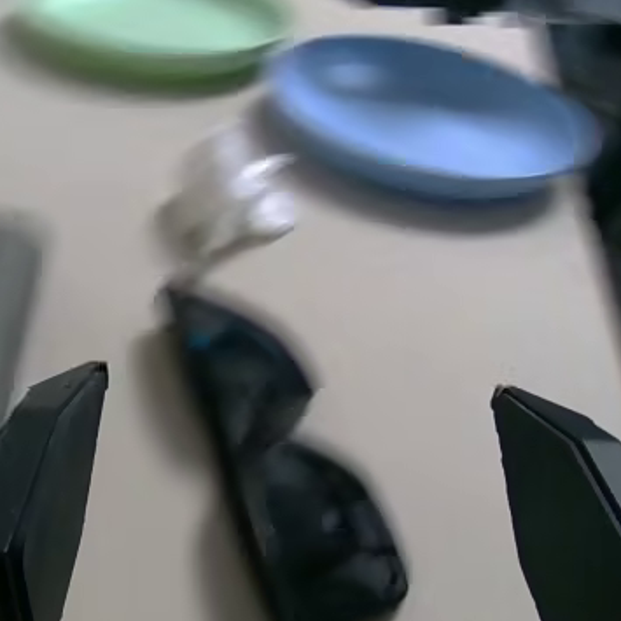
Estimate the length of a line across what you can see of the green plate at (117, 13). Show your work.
Real size ≈ 18.7 cm
Edge pixels: (16, 1), (285, 33)
Size in the image = sqrt((285 - 16)^2 + (33 - 1)^2) = 271 px
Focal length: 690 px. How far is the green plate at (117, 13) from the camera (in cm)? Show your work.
Depth = focal length * real size / size in the image = 690 * 18.7 / 271 = 47.6 cm
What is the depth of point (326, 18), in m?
0.57
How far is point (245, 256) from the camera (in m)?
0.33
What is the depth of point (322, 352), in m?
0.28
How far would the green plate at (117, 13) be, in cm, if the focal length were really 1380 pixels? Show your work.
Depth = focal length * real size / size in the image = 1380 * 18.7 / 271 = 95.2 cm
